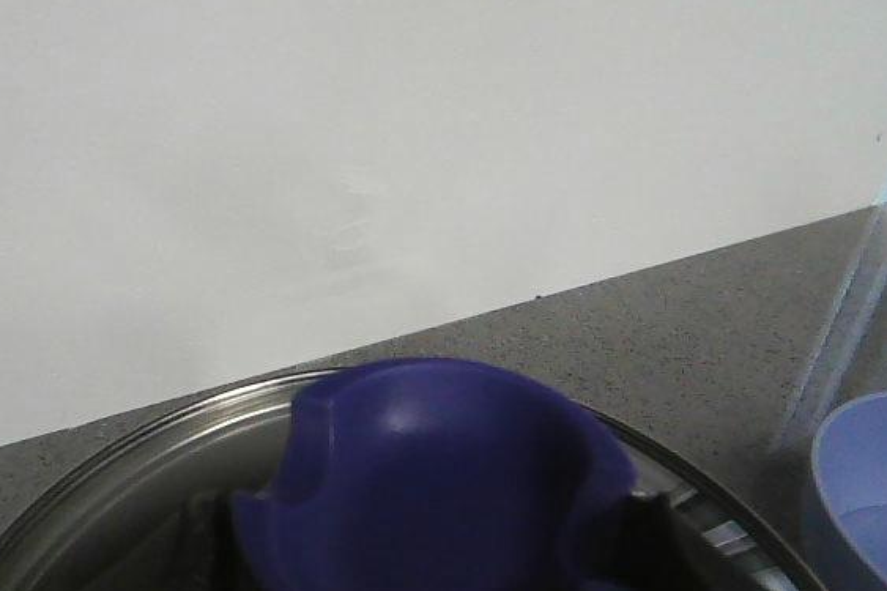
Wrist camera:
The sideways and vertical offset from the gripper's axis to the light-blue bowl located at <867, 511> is 19.9 centimetres to the right and 12.7 centimetres down.
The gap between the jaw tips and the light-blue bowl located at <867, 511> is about 30.9 centimetres.
